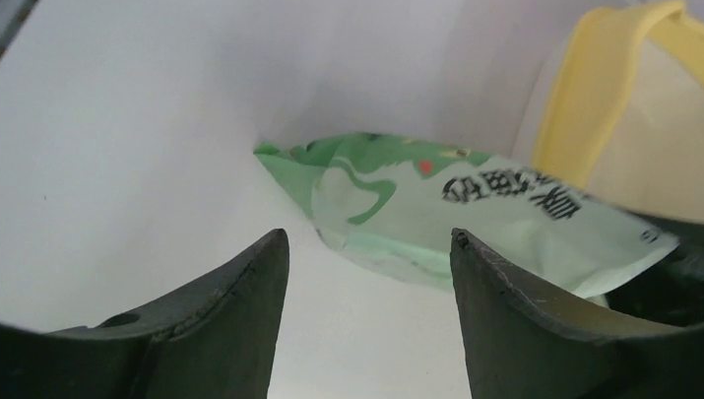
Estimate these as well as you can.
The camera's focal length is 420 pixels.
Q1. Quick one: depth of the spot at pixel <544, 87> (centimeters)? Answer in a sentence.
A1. The range from the camera to the spot at pixel <544, 87> is 51.8 cm.

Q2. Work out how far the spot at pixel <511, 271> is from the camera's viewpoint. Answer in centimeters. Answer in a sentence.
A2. Looking through the camera, the spot at pixel <511, 271> is about 9.9 cm away.

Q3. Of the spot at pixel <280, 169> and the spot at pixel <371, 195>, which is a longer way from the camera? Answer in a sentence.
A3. Measured from the camera, the farther of the spot at pixel <280, 169> and the spot at pixel <371, 195> is the spot at pixel <280, 169>.

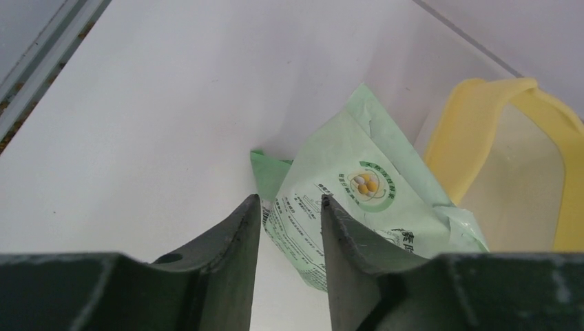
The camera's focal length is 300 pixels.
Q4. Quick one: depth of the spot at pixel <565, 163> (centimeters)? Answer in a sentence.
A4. The range from the camera to the spot at pixel <565, 163> is 48.8 cm.

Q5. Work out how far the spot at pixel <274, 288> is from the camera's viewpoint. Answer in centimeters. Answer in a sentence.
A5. Looking through the camera, the spot at pixel <274, 288> is about 39.5 cm away.

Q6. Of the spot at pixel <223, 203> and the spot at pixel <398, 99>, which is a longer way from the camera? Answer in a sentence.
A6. Measured from the camera, the farther of the spot at pixel <223, 203> and the spot at pixel <398, 99> is the spot at pixel <398, 99>.

